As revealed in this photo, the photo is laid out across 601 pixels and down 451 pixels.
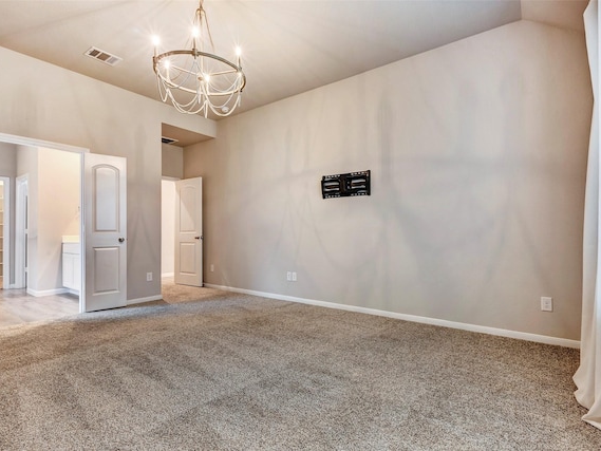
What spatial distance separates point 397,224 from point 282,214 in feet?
6.05

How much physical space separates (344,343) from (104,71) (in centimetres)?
435

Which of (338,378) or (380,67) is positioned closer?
(338,378)

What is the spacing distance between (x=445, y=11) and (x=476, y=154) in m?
1.36

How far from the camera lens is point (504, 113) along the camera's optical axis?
122 inches

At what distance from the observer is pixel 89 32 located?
11.1 feet

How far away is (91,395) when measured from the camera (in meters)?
2.11

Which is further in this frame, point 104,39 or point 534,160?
point 104,39

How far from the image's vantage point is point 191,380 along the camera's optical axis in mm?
2298

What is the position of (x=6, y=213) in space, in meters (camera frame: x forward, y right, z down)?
(6.40, -5.52, -0.22)

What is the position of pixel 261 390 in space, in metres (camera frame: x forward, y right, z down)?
(2.14, -0.25, 1.08)

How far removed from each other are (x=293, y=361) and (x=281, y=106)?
3.78 m

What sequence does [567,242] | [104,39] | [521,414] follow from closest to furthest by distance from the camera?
[521,414], [567,242], [104,39]

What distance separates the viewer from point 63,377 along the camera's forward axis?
238cm

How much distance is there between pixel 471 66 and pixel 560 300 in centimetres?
244

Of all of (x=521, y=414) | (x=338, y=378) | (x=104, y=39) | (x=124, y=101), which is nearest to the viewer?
(x=521, y=414)

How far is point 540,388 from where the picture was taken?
2075 millimetres

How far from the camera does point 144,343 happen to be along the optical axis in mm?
3062

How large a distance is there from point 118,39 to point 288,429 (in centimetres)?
394

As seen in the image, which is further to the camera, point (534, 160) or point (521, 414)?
point (534, 160)

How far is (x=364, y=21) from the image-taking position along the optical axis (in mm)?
3085

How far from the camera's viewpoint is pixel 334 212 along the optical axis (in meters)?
4.39

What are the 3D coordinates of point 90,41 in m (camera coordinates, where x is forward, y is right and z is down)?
(3.55, -2.21, -1.94)
